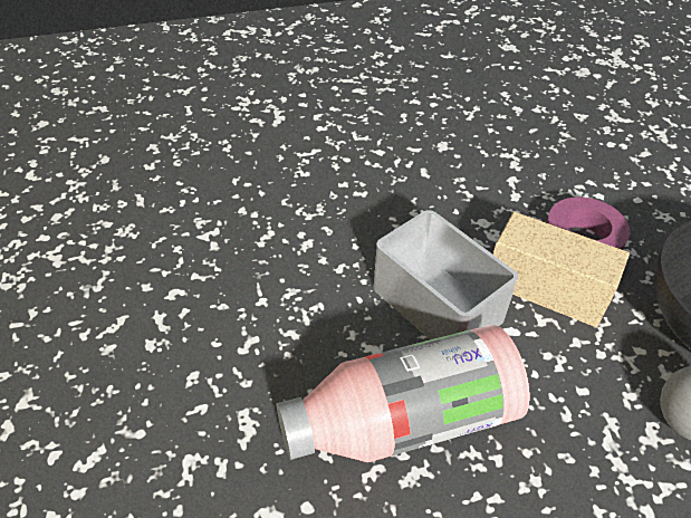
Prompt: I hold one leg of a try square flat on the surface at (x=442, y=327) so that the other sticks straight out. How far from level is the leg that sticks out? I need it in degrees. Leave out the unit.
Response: 0

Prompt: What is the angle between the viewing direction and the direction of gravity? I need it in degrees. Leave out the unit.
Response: 42

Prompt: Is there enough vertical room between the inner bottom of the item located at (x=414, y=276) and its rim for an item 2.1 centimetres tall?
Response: yes

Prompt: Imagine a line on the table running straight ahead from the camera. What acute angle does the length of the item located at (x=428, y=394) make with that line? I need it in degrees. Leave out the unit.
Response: 71

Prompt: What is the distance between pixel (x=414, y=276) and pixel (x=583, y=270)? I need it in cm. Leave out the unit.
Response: 10.5

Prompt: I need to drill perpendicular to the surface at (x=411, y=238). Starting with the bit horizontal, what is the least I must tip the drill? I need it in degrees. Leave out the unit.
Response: 0

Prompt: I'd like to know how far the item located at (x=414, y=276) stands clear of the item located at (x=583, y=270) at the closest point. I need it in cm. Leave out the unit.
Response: 1.1

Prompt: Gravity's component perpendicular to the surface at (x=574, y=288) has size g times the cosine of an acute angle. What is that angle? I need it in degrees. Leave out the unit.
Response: 90

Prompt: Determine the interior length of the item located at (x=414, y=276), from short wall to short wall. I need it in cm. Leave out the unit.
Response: 7.3

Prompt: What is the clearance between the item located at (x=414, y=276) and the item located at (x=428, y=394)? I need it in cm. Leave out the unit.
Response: 0.4

